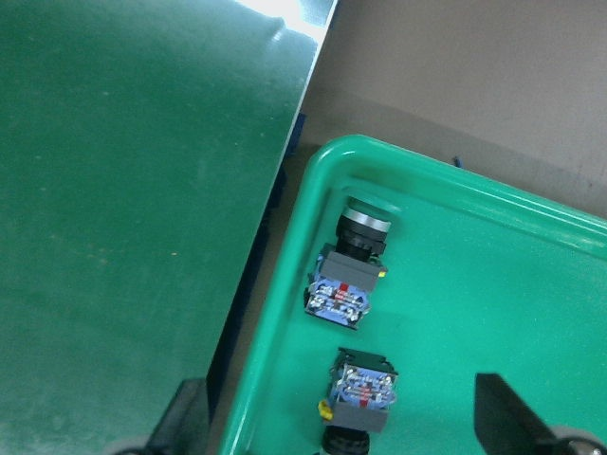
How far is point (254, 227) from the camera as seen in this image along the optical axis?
19.9cm

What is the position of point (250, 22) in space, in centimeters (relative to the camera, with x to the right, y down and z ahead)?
(-2.3, -8.7, 18.7)

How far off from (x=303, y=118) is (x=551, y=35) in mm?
166

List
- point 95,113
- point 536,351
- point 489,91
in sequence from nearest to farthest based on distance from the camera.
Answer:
point 95,113
point 489,91
point 536,351

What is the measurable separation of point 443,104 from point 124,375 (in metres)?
0.233

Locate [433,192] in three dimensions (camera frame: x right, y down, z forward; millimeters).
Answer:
(78, -21, 268)

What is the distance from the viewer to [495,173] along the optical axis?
0.928ft

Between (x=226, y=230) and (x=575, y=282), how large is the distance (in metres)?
0.239

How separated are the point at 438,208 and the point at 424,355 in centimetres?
9.9

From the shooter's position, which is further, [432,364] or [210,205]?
[432,364]

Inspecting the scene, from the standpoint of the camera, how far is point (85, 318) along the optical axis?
197mm

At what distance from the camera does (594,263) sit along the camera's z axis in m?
0.294

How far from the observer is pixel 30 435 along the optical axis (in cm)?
20.1

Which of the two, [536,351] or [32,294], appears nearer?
[32,294]

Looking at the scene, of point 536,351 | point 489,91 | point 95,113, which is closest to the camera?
point 95,113

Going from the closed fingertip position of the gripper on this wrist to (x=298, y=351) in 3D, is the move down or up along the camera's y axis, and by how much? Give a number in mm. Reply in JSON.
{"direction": "down", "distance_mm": 22}

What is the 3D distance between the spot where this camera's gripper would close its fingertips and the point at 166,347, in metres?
0.087

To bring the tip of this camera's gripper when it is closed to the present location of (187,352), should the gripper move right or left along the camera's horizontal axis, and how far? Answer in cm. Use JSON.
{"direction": "left", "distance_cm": 6.6}

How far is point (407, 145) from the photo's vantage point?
0.275 m

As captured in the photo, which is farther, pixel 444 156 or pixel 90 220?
pixel 444 156

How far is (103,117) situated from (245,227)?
2.96 inches

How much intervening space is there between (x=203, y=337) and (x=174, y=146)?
8.7 centimetres

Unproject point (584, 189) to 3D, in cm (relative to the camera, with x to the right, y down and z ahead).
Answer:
(18.5, -2.5, 29.1)

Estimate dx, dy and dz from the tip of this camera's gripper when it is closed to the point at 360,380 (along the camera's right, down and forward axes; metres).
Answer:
(0.021, 0.033, 0.100)

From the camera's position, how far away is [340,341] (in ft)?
0.937

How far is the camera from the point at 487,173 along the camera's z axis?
28.2 cm

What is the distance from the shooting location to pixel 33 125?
18.3 centimetres
